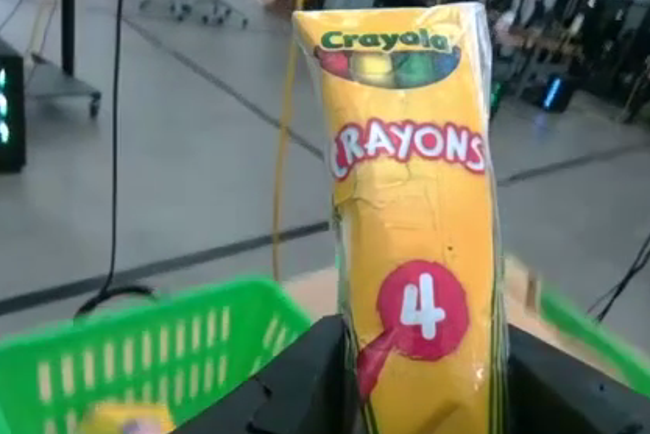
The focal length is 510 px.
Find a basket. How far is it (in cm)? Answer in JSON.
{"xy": [170, 352], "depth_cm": 20.8}
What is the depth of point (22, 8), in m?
2.837
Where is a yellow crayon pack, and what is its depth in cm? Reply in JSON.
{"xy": [399, 60], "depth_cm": 8.7}
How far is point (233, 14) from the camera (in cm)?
469.8
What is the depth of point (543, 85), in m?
4.535
